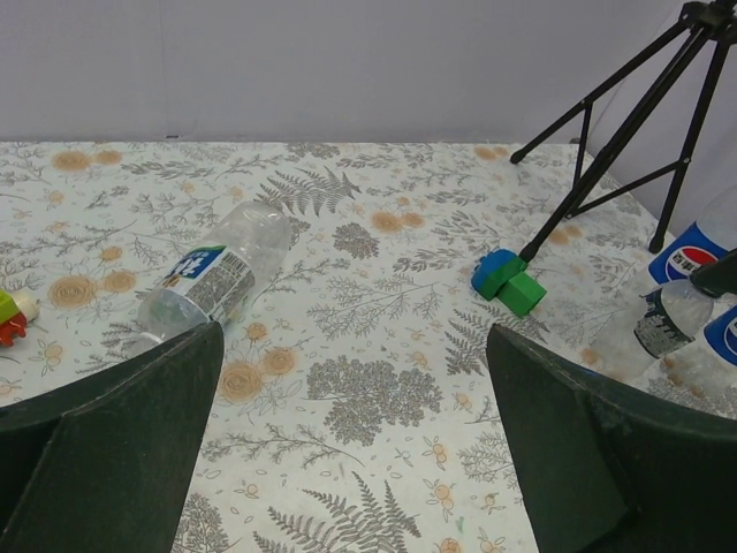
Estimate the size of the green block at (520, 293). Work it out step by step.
Actual span ≈ 4.4 cm
Endpoints: (508, 308), (533, 279)
Apparent span = √((533 − 508)² + (308 − 279)²) = 38 px
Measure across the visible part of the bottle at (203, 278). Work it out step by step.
Actual span ≈ 6.7 cm
Endpoints: (183, 258), (237, 313)
Apparent span = √((237 − 183)² + (313 − 258)²) = 77 px
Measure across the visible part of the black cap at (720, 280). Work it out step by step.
Actual span ≈ 2.9 cm
Endpoints: (712, 264), (727, 292)
Apparent span = √((727 − 712)² + (292 − 264)²) = 32 px
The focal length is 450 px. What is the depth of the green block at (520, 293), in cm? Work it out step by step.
Depth = focal length × actual span ÷ apparent span = 450 × 4.4 ÷ 38 = 52.1 cm
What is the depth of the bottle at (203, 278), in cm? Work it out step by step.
Depth = focal length × actual span ÷ apparent span = 450 × 6.7 ÷ 77 = 39.2 cm
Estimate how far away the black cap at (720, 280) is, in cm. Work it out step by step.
Depth = focal length × actual span ÷ apparent span = 450 × 2.9 ÷ 32 = 40.8 cm
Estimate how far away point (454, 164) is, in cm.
72.7
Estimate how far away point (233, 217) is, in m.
0.454
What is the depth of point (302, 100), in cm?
63.5
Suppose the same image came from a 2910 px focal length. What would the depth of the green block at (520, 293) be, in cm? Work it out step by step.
Depth = focal length × actual span ÷ apparent span = 2910 × 4.4 ÷ 38 = 336.9 cm
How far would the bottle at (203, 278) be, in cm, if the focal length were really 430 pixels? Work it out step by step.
Depth = focal length × actual span ÷ apparent span = 430 × 6.7 ÷ 77 = 37.4 cm
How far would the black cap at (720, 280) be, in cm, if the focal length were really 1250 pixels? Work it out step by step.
Depth = focal length × actual span ÷ apparent span = 1250 × 2.9 ÷ 32 = 113.3 cm
